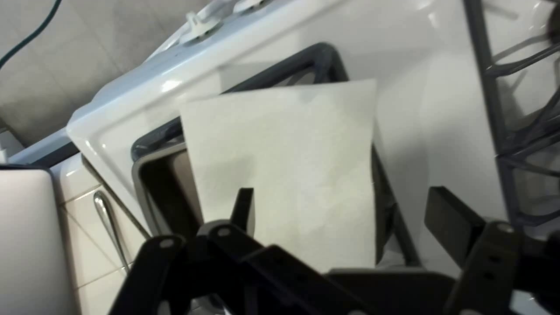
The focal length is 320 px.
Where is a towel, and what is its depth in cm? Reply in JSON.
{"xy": [288, 161], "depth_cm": 31.8}
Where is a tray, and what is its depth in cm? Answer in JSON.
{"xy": [174, 193], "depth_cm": 34.9}
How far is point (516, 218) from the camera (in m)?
0.454
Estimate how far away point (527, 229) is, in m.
0.461
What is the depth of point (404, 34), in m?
0.353
